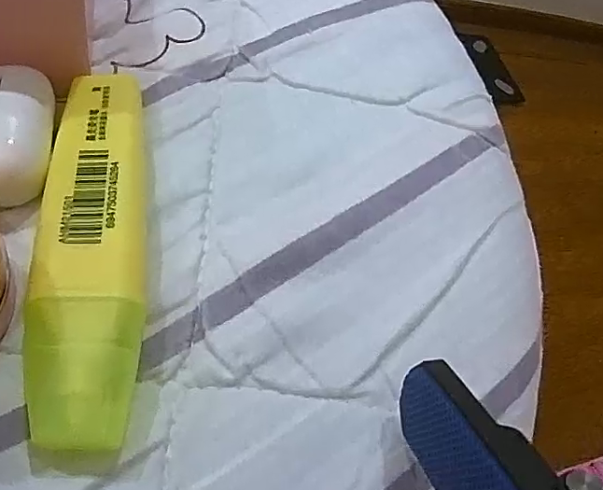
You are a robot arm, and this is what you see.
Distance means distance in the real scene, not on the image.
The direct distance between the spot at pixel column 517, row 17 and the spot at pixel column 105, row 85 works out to 172.5 cm.
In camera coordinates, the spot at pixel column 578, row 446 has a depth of 94.9 cm.
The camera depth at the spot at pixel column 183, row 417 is 11.5 cm.
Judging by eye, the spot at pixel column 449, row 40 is 21.8 cm from the camera.
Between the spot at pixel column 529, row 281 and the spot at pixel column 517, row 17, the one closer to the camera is the spot at pixel column 529, row 281.
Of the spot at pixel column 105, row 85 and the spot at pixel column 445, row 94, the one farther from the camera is the spot at pixel column 445, row 94.
